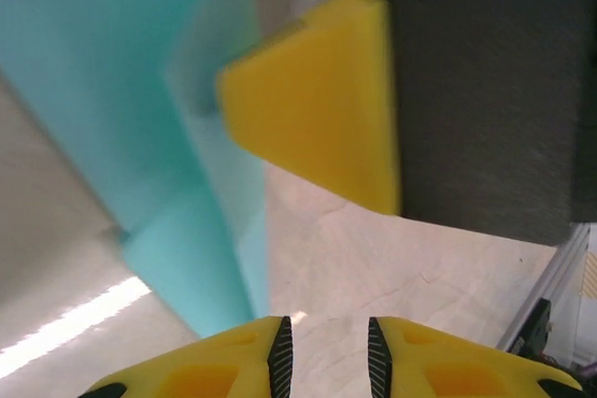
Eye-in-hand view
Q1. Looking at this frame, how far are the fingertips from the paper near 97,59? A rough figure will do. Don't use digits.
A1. Three inches

